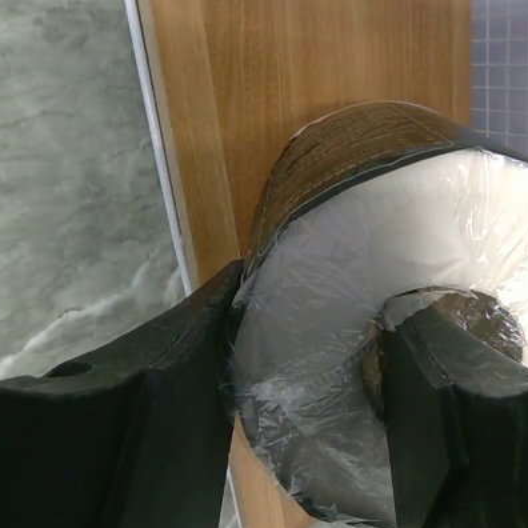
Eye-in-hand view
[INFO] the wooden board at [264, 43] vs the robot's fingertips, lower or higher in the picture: Higher.
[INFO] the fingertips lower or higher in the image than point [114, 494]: Higher.
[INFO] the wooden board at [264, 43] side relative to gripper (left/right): Left.
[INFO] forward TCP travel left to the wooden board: 10cm.
